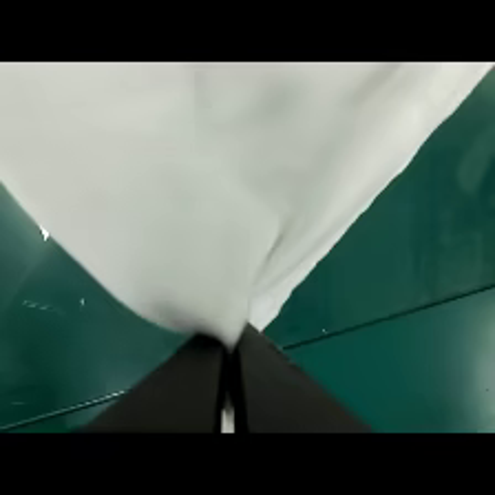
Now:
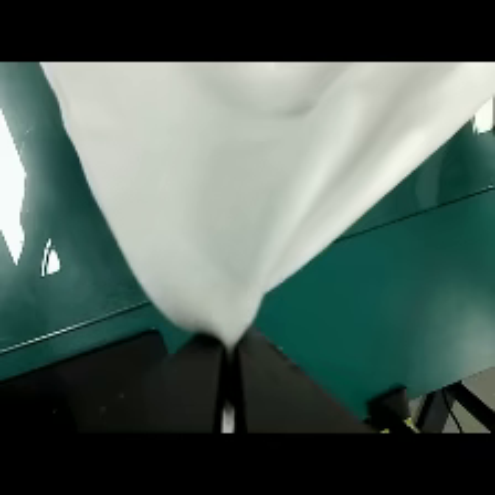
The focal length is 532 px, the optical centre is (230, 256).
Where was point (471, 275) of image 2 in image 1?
out of view
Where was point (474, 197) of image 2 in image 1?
out of view
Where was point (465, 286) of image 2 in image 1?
out of view
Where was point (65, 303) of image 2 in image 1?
[78, 379]
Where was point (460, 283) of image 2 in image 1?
out of view
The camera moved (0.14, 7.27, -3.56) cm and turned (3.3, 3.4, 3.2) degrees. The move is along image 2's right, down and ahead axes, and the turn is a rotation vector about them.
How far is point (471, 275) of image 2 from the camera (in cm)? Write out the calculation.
In image 1: out of view, so can't triangulate
Depth ≈ 47.2 cm
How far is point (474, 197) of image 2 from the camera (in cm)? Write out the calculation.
In image 1: out of view, so can't triangulate
Depth ≈ 44.8 cm
